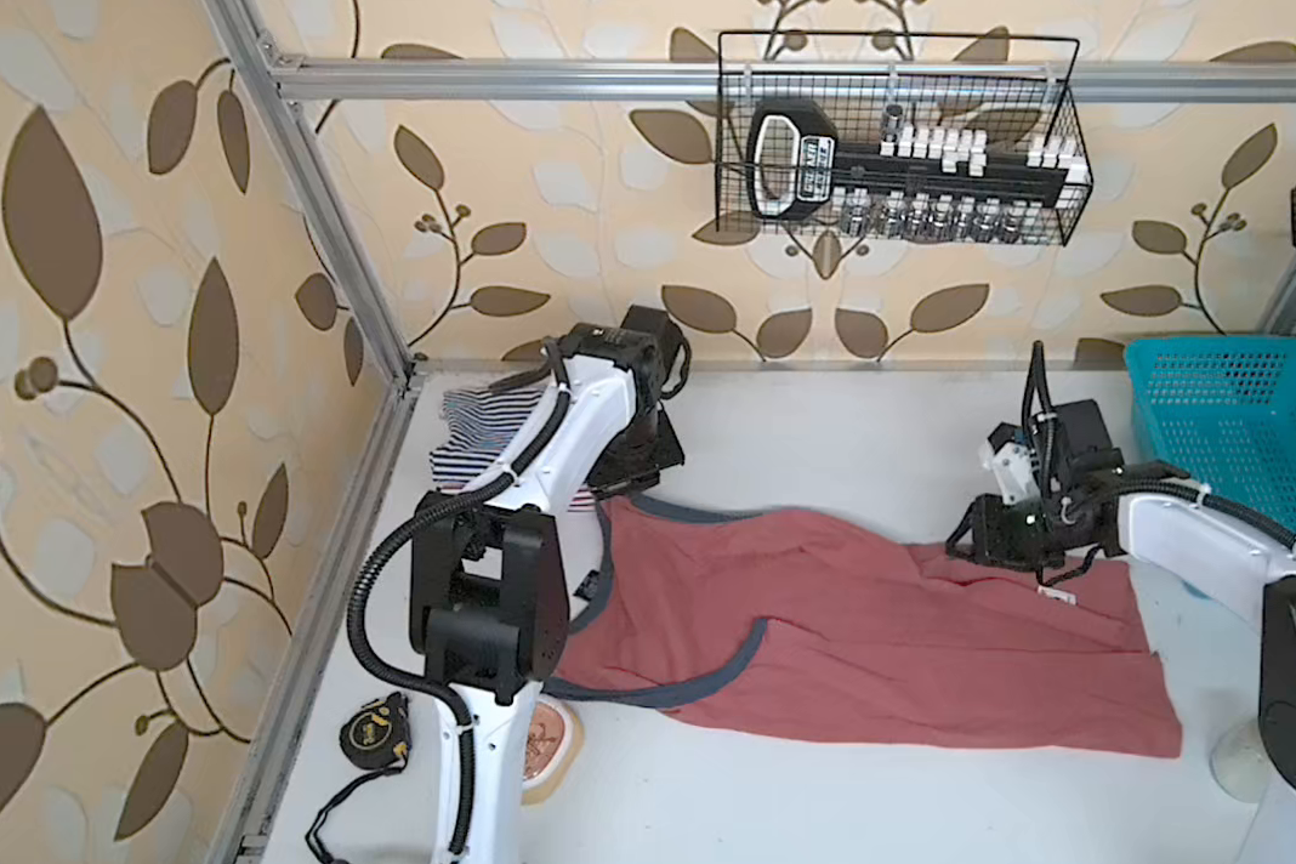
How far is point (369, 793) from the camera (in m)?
0.874
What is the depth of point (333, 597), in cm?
105.5
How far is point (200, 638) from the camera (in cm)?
85.7
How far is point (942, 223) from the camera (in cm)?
89.5
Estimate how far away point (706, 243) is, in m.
1.117
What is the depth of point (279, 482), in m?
1.002
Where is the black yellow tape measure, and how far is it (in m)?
(379, 734), 0.875 m
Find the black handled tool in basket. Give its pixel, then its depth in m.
(795, 159), 0.847 m
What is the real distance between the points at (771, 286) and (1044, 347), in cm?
43.4
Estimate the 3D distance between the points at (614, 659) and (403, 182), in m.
0.604
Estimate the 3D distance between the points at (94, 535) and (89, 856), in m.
0.258
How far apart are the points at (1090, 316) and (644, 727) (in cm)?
77.8
